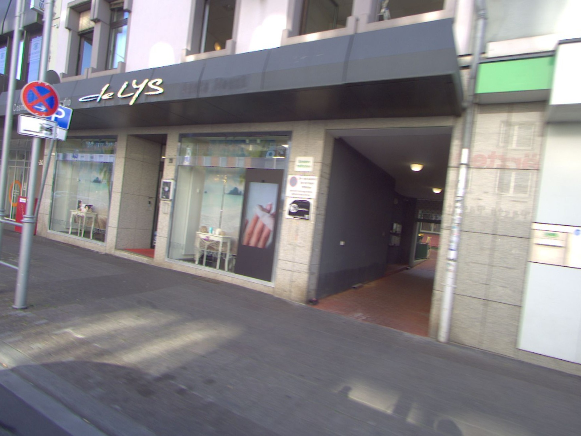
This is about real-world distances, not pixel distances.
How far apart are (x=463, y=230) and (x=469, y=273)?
0.57 meters

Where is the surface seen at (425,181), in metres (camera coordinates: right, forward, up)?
(4.01, 10.93, 1.04)

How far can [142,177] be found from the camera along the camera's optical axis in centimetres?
944

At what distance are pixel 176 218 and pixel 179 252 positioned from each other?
0.79 m

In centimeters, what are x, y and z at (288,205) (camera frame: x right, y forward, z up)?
(-5, 652, 22)

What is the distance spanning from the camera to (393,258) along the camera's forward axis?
49.7ft

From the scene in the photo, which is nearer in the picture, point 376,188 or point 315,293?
point 315,293

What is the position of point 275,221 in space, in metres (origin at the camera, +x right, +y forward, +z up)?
(-0.29, 6.63, -0.06)

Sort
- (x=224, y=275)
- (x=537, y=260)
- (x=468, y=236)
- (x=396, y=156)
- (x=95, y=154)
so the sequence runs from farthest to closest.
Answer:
1. (x=95, y=154)
2. (x=396, y=156)
3. (x=224, y=275)
4. (x=468, y=236)
5. (x=537, y=260)

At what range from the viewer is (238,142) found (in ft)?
26.1

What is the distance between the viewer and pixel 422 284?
11.0 m

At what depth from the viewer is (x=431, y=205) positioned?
53.3 feet

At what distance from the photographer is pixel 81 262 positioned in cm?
770

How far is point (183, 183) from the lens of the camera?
8.25 meters

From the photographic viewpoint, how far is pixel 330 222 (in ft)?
22.7

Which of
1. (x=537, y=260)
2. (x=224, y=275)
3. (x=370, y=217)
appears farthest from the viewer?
(x=370, y=217)

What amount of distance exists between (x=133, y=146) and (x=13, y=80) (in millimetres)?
4340

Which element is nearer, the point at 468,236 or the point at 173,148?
the point at 468,236

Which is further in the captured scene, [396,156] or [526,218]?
[396,156]

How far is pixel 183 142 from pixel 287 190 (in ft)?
10.3

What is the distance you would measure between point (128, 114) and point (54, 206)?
521 centimetres

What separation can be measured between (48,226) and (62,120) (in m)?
4.75

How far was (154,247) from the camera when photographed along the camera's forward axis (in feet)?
32.1
